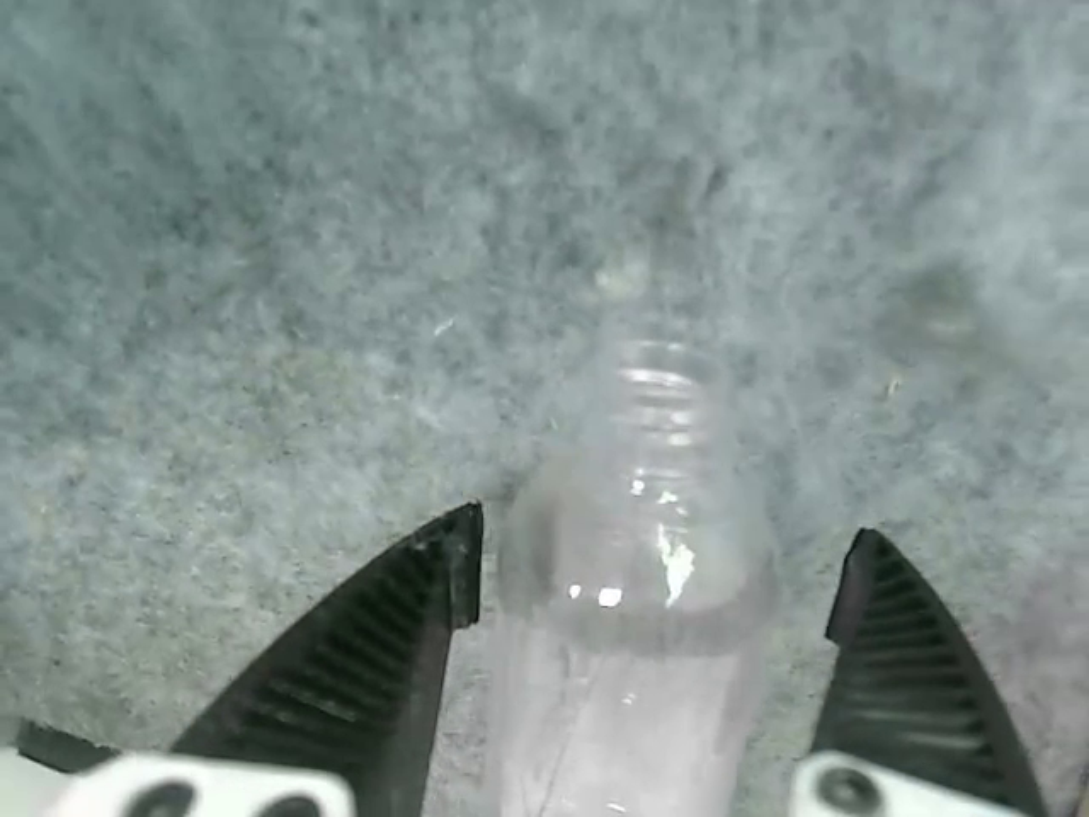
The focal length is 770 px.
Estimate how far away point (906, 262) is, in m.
0.113
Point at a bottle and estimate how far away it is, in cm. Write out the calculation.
Position in the image: (637, 574)
Opposite edges: (499, 573), (775, 589)
Apparent span = sqrt((775 - 499)^2 + (589 - 573)^2) = 276 px
Physical span ≈ 5.0 cm
Distance from the camera = focal length * physical span / apparent span = 770 * 5.0 / 276 = 13.9 cm
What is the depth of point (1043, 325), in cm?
11.7
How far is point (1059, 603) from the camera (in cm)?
14.2
